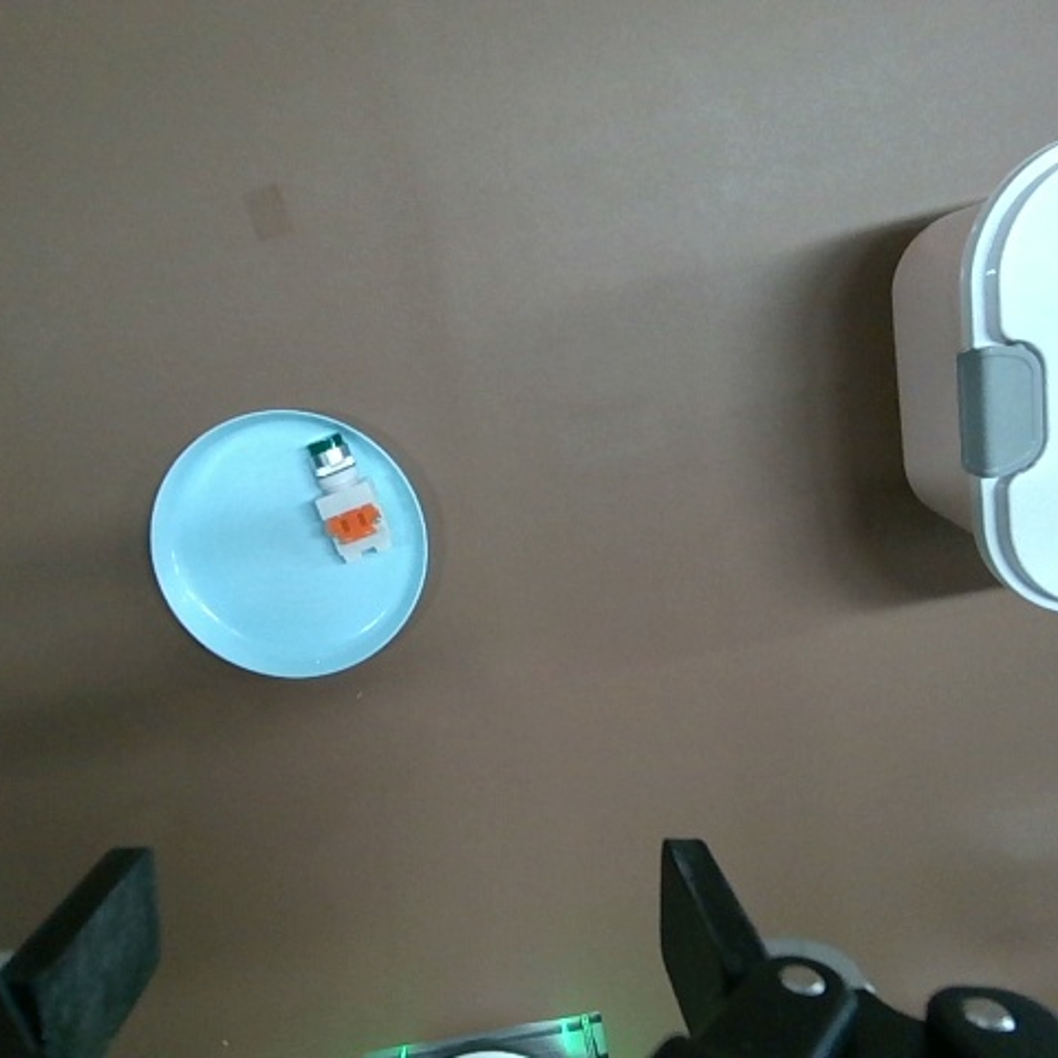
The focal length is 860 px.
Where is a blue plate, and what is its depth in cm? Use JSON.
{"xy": [252, 574], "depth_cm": 58.5}
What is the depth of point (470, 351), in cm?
55.5
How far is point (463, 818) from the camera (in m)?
0.64
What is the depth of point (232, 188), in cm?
52.8
